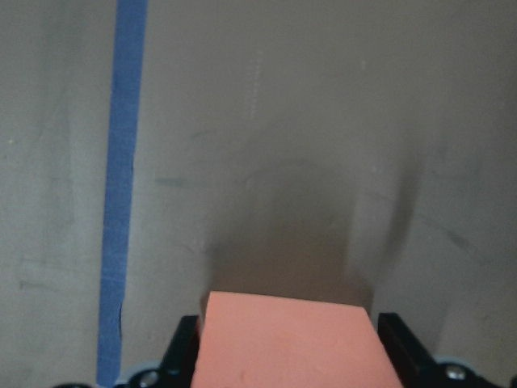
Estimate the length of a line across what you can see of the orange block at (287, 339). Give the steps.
Actual size ≈ 6.4 cm
Edges: (201, 339), (379, 339)
Size in the image = 379 − 201 = 178 px
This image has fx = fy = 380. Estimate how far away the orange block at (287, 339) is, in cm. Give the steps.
Depth = focal length × actual size / size in the image = 380 × 6.4 / 178 = 13.7 cm
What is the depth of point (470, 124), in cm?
13.5
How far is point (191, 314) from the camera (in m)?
0.155
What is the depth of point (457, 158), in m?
0.138
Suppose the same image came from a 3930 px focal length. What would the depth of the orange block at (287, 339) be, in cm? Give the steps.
Depth = focal length × actual size / size in the image = 3930 × 6.4 / 178 = 141.3 cm
